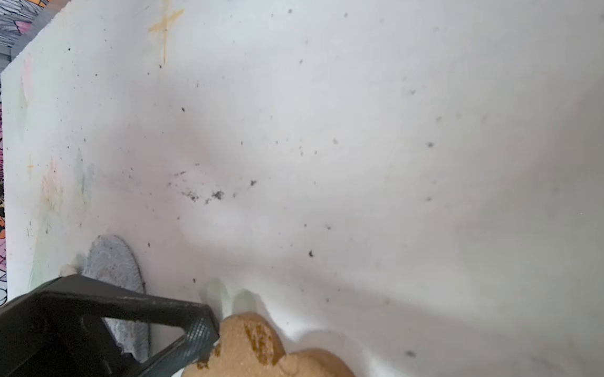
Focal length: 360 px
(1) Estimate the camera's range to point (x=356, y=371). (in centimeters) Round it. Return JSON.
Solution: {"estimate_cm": 10}
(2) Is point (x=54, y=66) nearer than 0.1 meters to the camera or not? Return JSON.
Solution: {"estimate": false}
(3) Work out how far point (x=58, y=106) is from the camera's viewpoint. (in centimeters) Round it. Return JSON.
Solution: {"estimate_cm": 32}
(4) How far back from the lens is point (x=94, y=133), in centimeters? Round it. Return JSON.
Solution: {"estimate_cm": 25}
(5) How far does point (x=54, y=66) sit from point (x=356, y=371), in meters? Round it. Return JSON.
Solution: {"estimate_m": 0.36}
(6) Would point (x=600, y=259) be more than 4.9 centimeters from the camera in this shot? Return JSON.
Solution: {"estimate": true}
